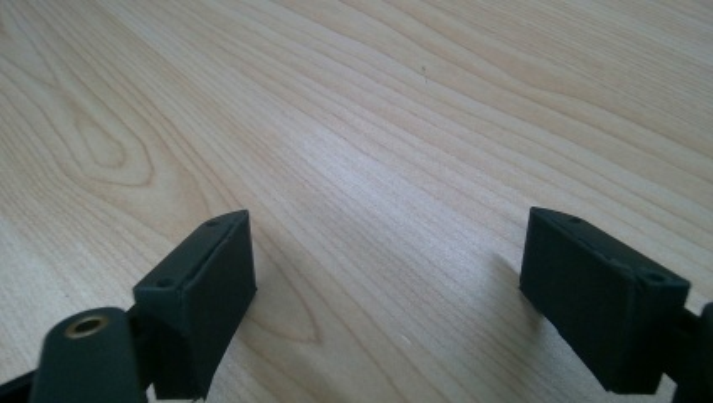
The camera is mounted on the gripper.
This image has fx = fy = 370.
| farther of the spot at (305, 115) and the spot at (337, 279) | The spot at (305, 115) |
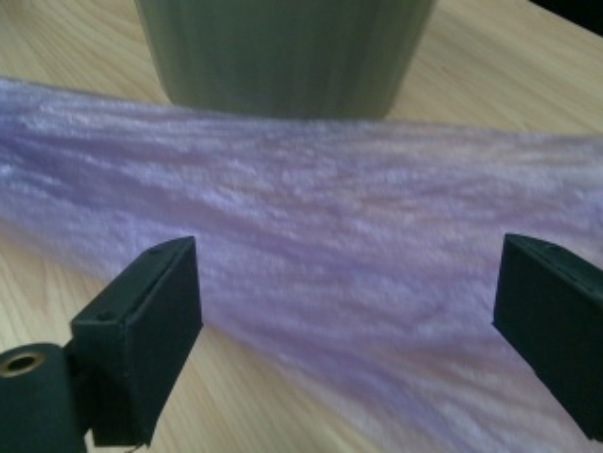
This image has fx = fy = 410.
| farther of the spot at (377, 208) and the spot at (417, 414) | The spot at (377, 208) |
